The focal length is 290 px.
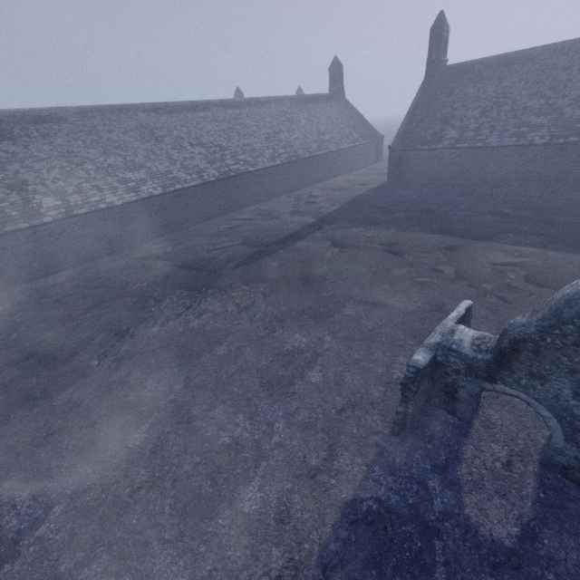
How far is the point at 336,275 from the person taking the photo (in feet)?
42.9

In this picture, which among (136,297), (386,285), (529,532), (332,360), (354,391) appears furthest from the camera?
(136,297)

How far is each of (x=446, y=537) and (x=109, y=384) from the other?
9.06 m

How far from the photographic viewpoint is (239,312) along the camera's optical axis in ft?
37.5

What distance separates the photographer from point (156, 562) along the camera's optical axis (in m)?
4.93

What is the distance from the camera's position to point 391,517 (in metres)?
5.09

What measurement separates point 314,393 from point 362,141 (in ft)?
125

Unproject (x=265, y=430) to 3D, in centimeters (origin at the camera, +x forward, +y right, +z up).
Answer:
(683, -59, -332)

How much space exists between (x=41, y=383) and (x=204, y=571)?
8.00 metres

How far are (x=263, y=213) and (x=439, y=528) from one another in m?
22.3

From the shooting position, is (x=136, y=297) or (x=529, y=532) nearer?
(x=529, y=532)

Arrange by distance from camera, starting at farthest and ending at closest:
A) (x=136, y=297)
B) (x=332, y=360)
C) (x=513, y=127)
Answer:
(x=513, y=127), (x=136, y=297), (x=332, y=360)

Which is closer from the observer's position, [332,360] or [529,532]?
[529,532]

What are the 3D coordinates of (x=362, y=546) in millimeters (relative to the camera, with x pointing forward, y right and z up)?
(4789, 1205, -4243)

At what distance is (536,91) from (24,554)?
1370 inches

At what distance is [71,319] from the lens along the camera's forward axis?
41.0ft

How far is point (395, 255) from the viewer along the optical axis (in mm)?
14234

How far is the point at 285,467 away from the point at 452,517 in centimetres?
310

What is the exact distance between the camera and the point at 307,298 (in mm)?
11703

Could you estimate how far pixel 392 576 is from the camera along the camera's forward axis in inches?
175

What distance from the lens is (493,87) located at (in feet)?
78.4

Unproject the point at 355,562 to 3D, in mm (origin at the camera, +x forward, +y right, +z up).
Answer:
(4637, 1051, -4354)

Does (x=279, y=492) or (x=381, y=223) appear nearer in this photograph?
(x=279, y=492)
